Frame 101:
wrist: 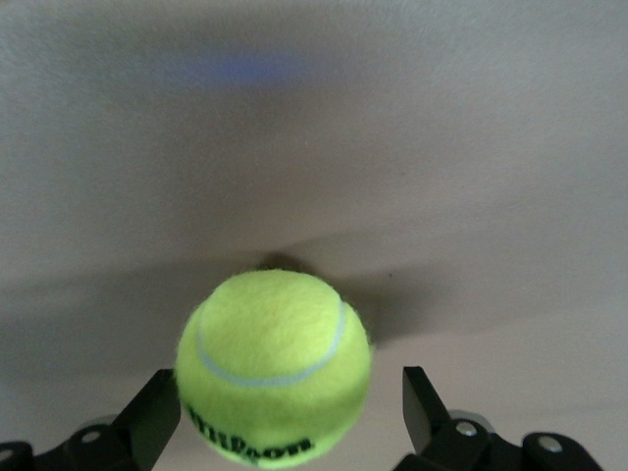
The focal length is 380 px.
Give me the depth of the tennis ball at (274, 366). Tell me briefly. Depth: 11.1 cm.
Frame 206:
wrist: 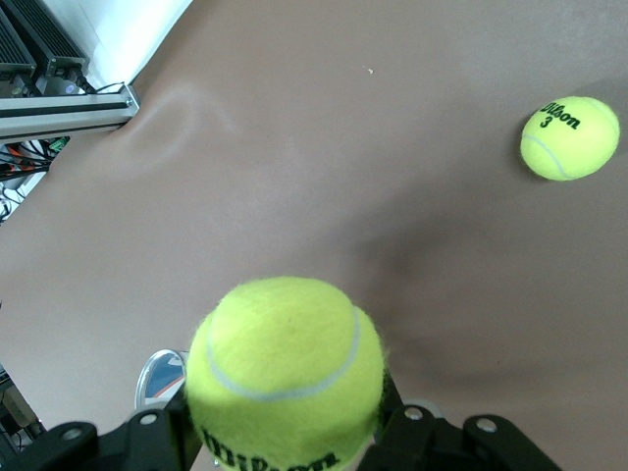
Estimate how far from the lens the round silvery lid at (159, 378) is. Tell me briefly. Roughly 22.9 cm from the viewpoint.
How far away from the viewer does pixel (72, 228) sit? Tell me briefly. 77.1 cm.
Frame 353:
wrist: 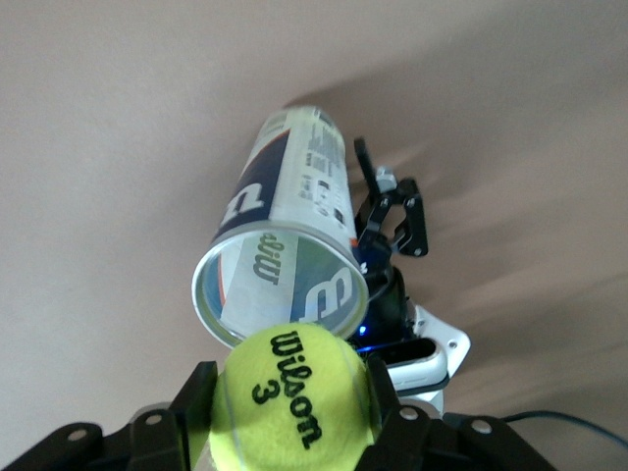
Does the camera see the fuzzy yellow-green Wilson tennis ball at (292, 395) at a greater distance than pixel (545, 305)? No.
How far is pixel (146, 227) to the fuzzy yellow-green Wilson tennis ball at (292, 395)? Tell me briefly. Looks like 33.8 cm.
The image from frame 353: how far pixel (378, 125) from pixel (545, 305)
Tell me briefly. Roughly 27.6 cm in a straight line.
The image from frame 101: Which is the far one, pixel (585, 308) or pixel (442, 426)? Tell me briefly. Pixel (585, 308) sits farther back.
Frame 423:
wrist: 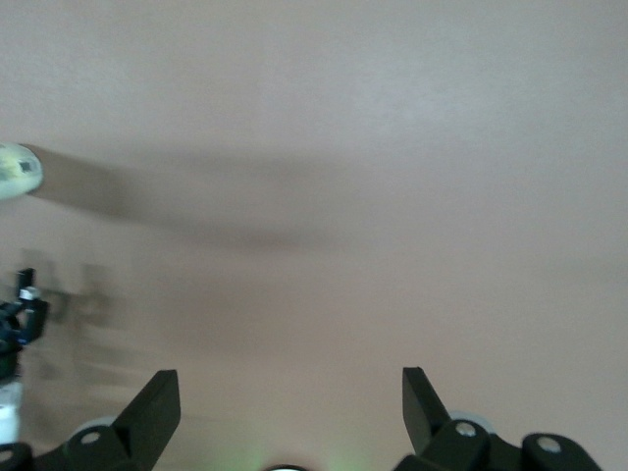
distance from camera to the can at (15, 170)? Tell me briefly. 49.6 cm from the camera.
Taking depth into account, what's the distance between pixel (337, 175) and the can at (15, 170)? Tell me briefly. Around 42.8 cm, point to point.
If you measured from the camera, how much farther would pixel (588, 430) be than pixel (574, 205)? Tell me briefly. Pixel (588, 430) is farther by 10.0 cm.
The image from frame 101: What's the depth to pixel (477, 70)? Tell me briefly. Roughly 12.3 cm from the viewpoint.
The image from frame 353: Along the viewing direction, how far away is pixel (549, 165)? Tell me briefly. 32.8 cm from the camera.
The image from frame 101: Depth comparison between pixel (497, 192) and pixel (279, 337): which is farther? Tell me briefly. It would be pixel (497, 192).
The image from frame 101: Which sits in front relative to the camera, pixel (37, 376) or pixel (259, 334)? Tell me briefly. Pixel (259, 334) is closer.
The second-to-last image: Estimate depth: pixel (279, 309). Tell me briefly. Pixel (279, 309) sits about 19.7 cm away.
